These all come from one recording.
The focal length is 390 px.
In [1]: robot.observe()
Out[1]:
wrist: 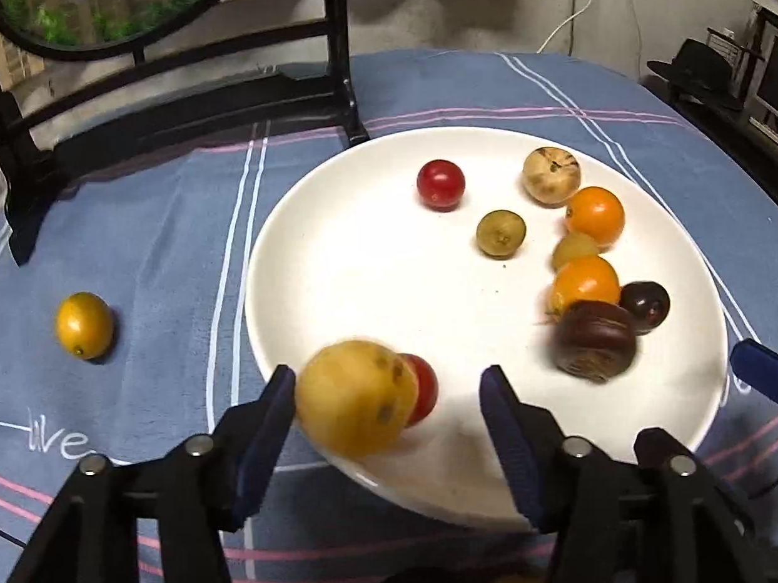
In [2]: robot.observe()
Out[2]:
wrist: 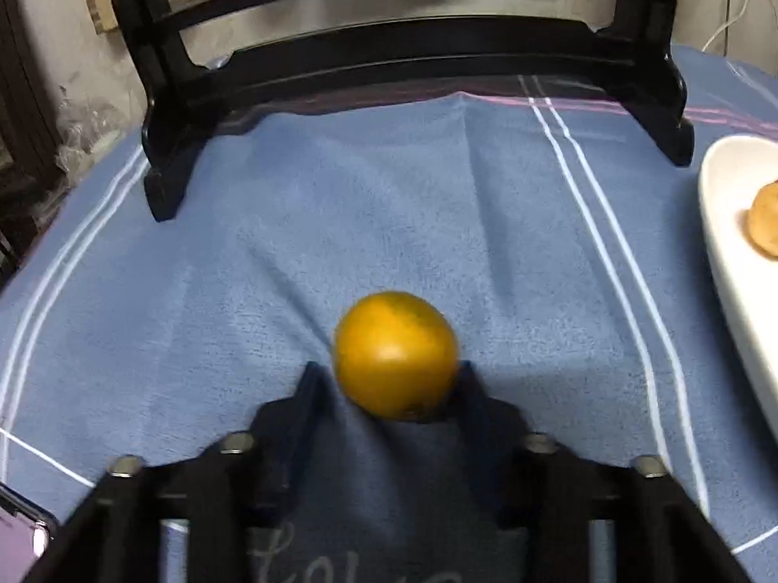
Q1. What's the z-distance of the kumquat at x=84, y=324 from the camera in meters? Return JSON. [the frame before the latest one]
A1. {"answer_m": 0.163}

